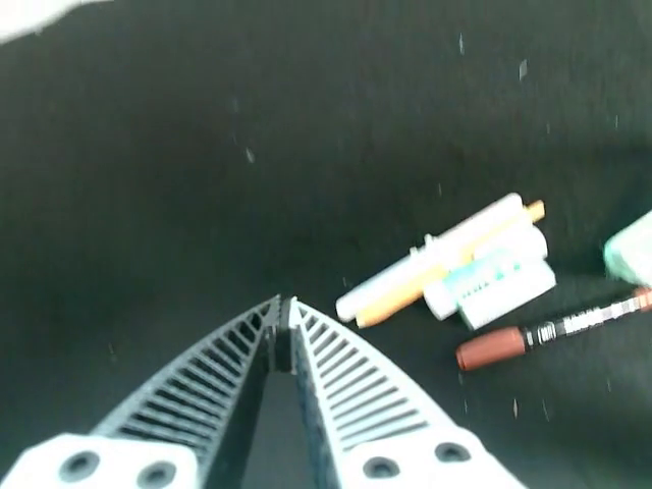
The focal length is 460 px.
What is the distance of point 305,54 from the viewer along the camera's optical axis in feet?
1.117

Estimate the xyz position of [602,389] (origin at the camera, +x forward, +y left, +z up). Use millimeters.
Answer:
(277, -171, -90)

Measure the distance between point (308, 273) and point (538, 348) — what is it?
15.0 centimetres

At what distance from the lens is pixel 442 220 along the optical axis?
0.307 metres

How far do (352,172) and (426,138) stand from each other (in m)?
0.055

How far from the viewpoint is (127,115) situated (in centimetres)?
34.7

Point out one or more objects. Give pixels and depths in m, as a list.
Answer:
- red-brown pen (550, 330): 0.286 m
- eraser (489, 286): 0.281 m
- white pen (438, 269): 0.290 m

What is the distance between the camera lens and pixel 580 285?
11.42 inches

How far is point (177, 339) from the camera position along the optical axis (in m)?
0.311

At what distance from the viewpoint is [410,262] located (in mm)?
299

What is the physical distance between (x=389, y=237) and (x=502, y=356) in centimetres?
10.0

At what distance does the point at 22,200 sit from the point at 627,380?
1.390 ft

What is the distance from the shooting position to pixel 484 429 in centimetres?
27.9

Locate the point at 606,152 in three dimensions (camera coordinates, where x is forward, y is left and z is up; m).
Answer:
(0.304, -0.190, 0.057)

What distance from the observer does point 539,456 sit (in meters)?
0.274
